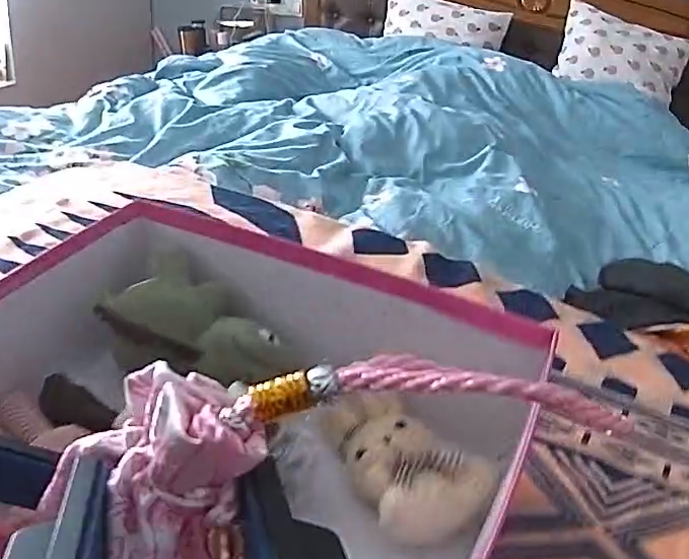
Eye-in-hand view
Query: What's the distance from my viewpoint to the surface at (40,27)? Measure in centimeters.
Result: Roughly 229.2 cm.
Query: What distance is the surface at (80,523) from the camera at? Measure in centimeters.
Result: Roughly 8.5 cm.
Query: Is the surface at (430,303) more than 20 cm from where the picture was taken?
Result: Yep.
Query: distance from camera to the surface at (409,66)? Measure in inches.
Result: Roughly 69.0 in.
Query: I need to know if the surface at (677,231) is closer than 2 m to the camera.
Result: Yep.
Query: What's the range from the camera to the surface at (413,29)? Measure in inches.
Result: Roughly 78.3 in.
